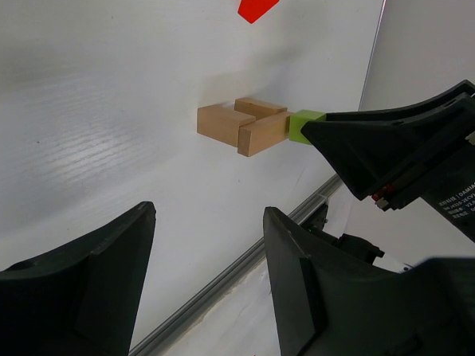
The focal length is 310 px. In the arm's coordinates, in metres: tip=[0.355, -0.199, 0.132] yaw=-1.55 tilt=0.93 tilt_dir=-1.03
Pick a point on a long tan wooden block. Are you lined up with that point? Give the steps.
Long tan wooden block: at (218, 123)
Spot straight below the gripper: (82, 148)
Error right in the image ≈ 0.114 m
Error up in the image ≈ -0.002 m
Image right, in the arm's axes = (cos(yaw), sin(yaw)) = (cos(-1.55), sin(-1.55)) = (0.021, -1.000)
Image up, in the arm's axes = (-sin(yaw), cos(yaw)) = (1.000, 0.021)
Move = error right * image right + error up * image up = 0.114 * (0.021, -1.000) + (-0.002) * (1.000, 0.021) = (0.000, -0.114) m
New position = tip + move = (0.355, -0.199) + (0.000, -0.114) = (0.355, -0.313) m
Length of the move = sqrt(0.000^2 + (-0.114)^2) = 0.114 m
Lined up (within 0.02 m)? 0.114 >= 0.02, so no
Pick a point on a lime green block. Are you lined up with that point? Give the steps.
Lime green block: at (302, 117)
Spot straight below the gripper: (82, 148)
Error right in the image ≈ 0.165 m
Error up in the image ≈ 0.003 m
Image right, in the arm's axes = (cos(yaw), sin(yaw)) = (cos(-1.55), sin(-1.55)) = (0.021, -1.000)
Image up, in the arm's axes = (-sin(yaw), cos(yaw)) = (1.000, 0.021)
Move = error right * image right + error up * image up = 0.165 * (0.021, -1.000) + 0.003 * (1.000, 0.021) = (0.006, -0.165) m
New position = tip + move = (0.355, -0.199) + (0.006, -0.165) = (0.361, -0.364) m
Length of the move = sqrt(0.006^2 + (-0.165)^2) = 0.165 m
Lined up (within 0.02 m)? 0.165 >= 0.02, so no
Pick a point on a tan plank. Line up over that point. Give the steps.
Tan plank: at (257, 108)
Spot straight below the gripper: (82, 148)
Error right in the image ≈ 0.169 m
Error up in the image ≈ 0.000 m
Image right, in the arm's axes = (cos(yaw), sin(yaw)) = (cos(-1.55), sin(-1.55)) = (0.021, -1.000)
Image up, in the arm's axes = (-sin(yaw), cos(yaw)) = (1.000, 0.021)
Move = error right * image right + error up * image up = 0.169 * (0.021, -1.000) + 0.000 * (1.000, 0.021) = (0.004, -0.169) m
New position = tip + move = (0.355, -0.199) + (0.004, -0.169) = (0.359, -0.368) m
Length of the move = sqrt(0.004^2 + (-0.169)^2) = 0.169 m
Already lined up (within 0.02 m)? 0.169 >= 0.02, so no
